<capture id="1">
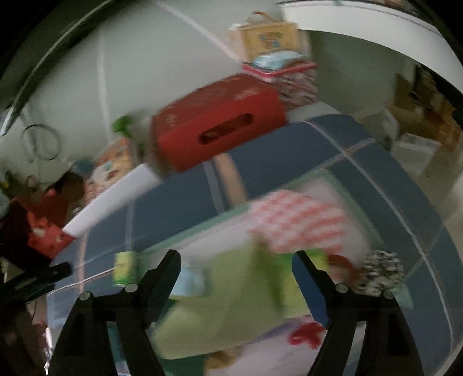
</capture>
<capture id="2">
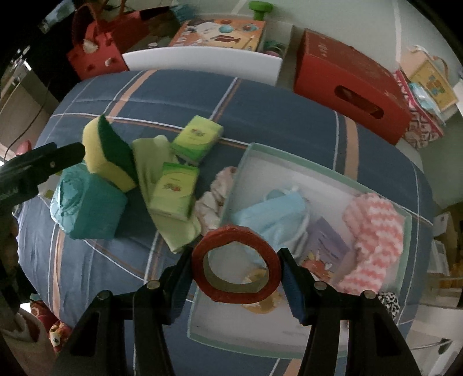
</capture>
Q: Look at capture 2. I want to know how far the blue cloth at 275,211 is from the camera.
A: approx. 6.7 inches
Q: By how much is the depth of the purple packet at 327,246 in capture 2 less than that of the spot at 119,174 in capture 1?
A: 9.2 inches
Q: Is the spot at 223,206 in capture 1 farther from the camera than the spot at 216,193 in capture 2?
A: yes
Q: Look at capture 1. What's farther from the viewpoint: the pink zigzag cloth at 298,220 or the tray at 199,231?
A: the tray
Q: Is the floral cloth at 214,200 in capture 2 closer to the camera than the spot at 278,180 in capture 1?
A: yes
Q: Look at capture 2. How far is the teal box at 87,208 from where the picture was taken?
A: approx. 5.4 inches
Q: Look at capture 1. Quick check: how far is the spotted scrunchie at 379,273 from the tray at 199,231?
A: approx. 8.8 inches
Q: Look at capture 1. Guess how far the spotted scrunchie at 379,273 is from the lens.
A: approx. 5.0 inches
